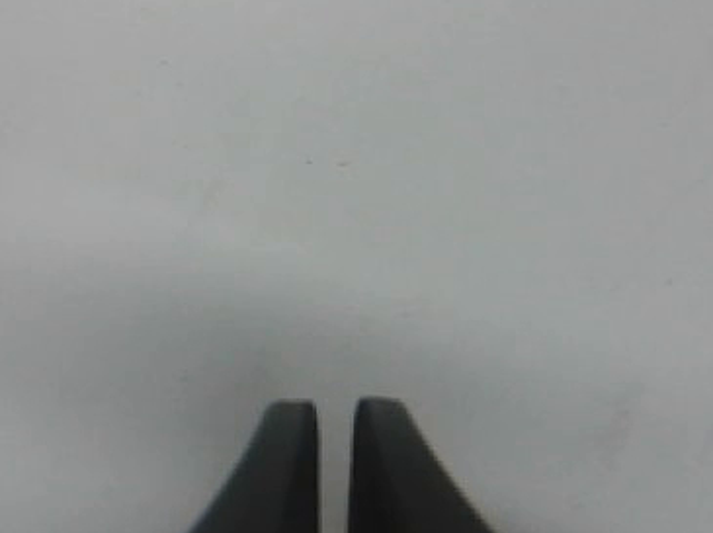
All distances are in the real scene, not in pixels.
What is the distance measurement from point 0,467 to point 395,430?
12.8 cm

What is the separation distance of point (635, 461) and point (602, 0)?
0.349 feet

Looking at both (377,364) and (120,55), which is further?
(377,364)

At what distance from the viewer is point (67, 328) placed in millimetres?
204

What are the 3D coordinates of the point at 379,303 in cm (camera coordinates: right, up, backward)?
(0.5, -0.8, -21.4)

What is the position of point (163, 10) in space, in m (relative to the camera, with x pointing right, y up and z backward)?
(-0.039, 0.051, -0.193)

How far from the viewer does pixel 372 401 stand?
121mm

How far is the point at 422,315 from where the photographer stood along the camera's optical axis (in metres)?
0.22

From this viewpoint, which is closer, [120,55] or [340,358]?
[120,55]

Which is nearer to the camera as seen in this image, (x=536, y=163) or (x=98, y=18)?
(x=98, y=18)

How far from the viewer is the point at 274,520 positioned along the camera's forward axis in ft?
0.29

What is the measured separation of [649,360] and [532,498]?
1.66 inches

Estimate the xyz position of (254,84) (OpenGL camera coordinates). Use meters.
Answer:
(-0.021, 0.038, -0.199)

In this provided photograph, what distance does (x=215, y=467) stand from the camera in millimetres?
215

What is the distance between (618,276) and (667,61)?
49mm

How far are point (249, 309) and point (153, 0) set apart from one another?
6.7 centimetres

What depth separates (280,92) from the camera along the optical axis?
0.657ft

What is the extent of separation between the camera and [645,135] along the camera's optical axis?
21.7 cm

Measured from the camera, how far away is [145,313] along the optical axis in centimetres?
20.6

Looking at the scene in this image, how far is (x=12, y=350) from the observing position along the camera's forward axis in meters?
0.20
